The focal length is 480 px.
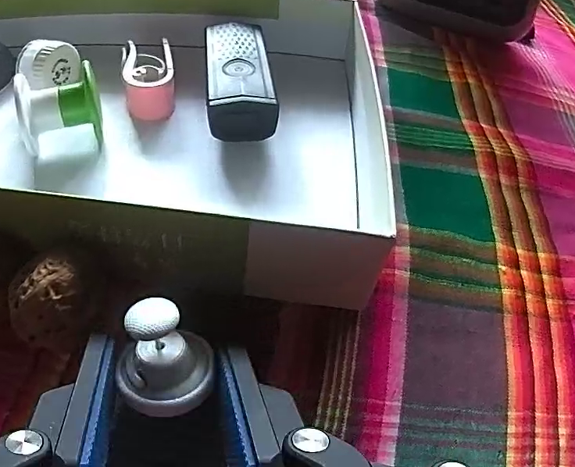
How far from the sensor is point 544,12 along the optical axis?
0.36 metres

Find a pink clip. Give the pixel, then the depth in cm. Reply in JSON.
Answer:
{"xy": [150, 80], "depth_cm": 19.8}

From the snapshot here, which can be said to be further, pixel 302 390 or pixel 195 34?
pixel 195 34

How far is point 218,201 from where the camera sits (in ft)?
0.55

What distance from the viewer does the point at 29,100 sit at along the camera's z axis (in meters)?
0.15

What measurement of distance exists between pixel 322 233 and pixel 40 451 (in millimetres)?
80

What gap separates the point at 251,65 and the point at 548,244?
0.459 ft

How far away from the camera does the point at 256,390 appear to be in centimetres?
9.6

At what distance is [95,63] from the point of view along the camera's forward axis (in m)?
0.22

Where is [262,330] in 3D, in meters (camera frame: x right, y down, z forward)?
(-0.007, 0.028, 0.140)

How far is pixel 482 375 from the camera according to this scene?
5.41 inches

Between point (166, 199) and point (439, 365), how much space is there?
0.11 metres

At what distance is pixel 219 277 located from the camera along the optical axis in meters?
0.14

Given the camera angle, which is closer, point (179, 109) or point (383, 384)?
point (383, 384)

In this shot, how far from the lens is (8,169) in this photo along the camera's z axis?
0.17 metres

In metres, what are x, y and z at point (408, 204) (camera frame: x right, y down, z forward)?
(0.046, -0.011, 0.178)

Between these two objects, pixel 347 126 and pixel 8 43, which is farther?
pixel 8 43

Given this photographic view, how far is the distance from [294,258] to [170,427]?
5.5cm
